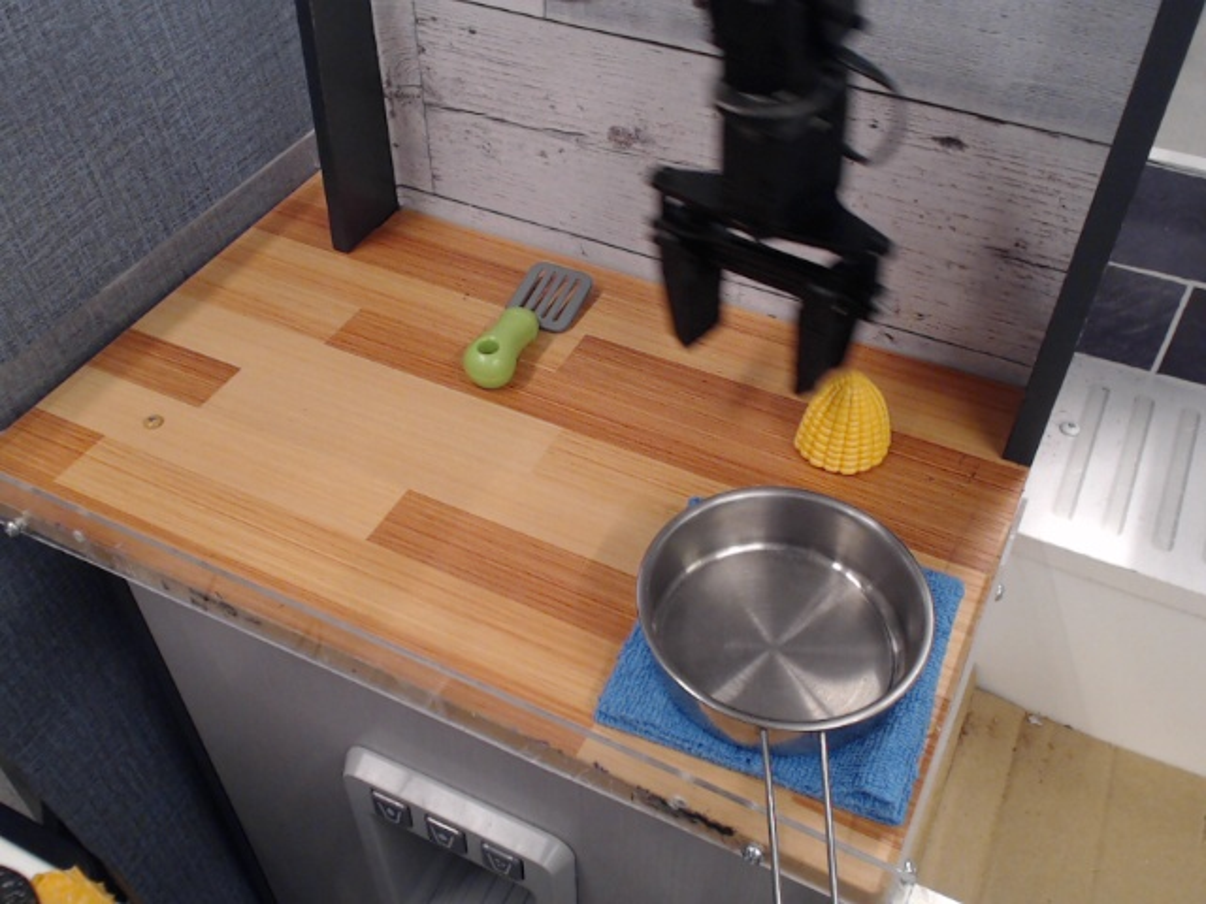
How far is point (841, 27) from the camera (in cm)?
37.9
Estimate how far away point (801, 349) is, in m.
0.431
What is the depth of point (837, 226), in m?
0.413
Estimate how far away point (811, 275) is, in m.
0.422
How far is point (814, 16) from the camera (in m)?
0.376
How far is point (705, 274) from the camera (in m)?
0.468
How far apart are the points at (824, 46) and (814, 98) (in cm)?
1.9
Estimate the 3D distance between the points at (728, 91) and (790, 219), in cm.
5.2
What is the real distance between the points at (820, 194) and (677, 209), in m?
0.058
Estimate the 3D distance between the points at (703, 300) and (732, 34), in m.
0.119
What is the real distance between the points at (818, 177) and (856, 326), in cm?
5.8
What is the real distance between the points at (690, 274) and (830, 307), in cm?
6.8
